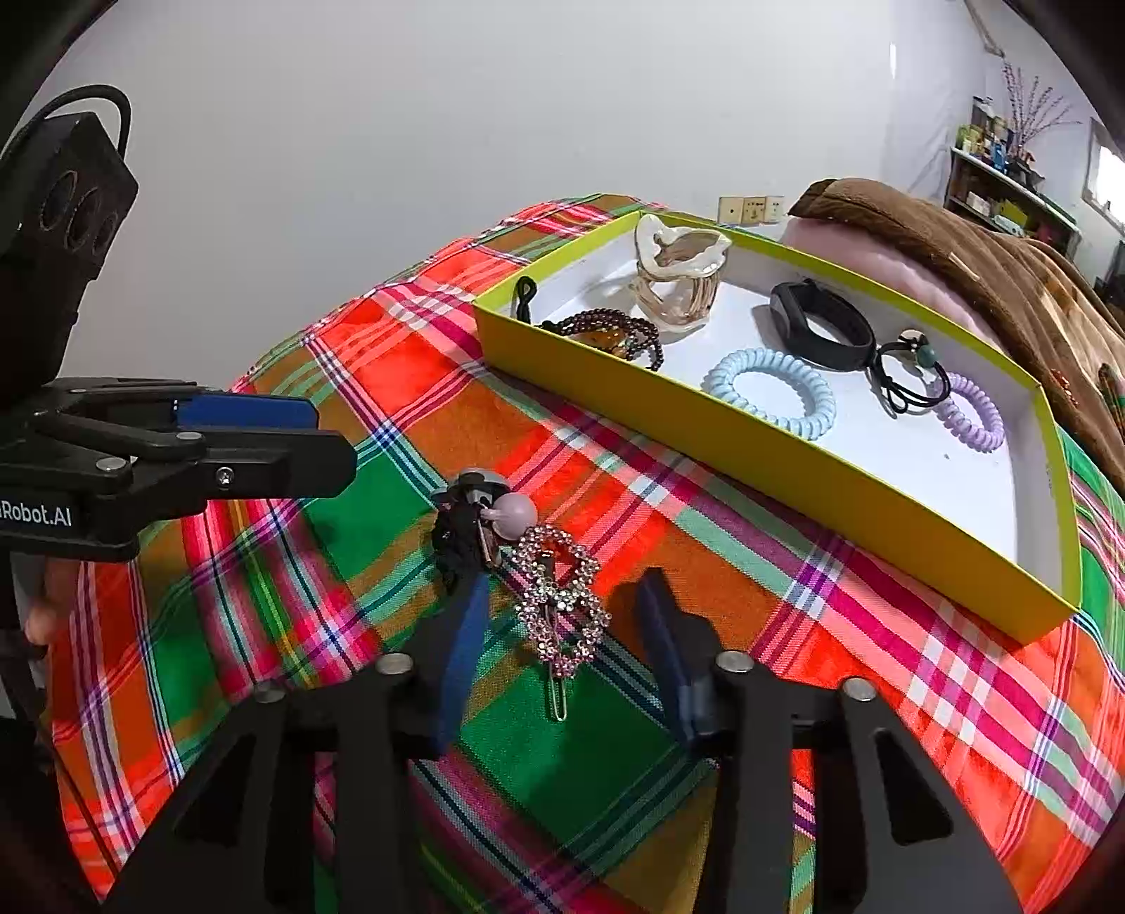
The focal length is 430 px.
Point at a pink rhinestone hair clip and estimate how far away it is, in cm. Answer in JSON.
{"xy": [548, 597], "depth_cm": 12.1}
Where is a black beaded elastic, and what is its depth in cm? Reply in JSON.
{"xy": [642, 335], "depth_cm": 18.8}
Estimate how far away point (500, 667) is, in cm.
11.5
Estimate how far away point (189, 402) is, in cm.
11.6
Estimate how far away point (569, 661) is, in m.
0.11
